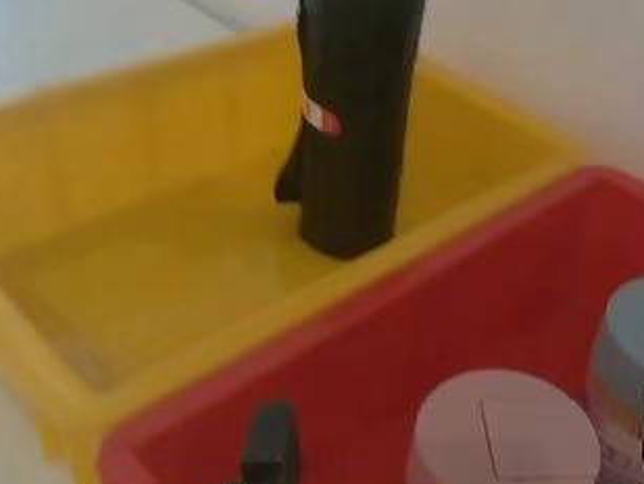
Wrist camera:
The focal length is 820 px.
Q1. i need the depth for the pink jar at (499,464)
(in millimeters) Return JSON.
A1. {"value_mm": 198}

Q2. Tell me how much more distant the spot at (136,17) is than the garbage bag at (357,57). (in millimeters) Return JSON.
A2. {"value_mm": 259}

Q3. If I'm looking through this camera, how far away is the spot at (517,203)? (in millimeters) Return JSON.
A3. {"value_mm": 312}

